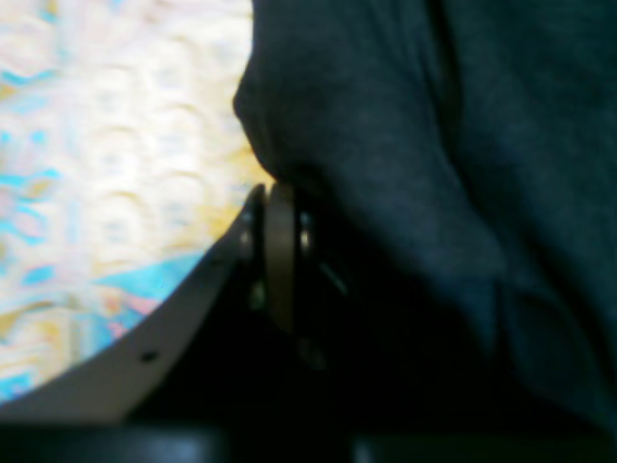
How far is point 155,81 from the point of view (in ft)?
0.434

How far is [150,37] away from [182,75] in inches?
0.84

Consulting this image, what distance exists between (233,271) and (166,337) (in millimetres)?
25

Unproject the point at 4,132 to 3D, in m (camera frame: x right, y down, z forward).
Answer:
(-0.130, -0.042, 0.142)

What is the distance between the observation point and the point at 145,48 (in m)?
0.134

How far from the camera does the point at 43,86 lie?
0.139 m

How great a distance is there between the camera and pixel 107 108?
13.3 centimetres

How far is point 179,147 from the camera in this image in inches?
5.12

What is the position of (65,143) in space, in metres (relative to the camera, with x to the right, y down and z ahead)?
(-0.098, -0.035, 0.135)

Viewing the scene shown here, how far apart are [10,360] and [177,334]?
0.130 metres

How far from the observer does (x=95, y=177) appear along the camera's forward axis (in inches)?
5.19

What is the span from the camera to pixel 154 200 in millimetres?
129

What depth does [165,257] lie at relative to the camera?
127 mm

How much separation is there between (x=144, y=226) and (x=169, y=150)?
3.0 cm

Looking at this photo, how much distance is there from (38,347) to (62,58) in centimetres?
11.9

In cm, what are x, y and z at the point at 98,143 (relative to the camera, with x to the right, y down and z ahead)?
(-8.3, -3.5, 13.3)

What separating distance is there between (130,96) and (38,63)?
1.90 inches

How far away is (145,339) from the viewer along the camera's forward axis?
59 millimetres
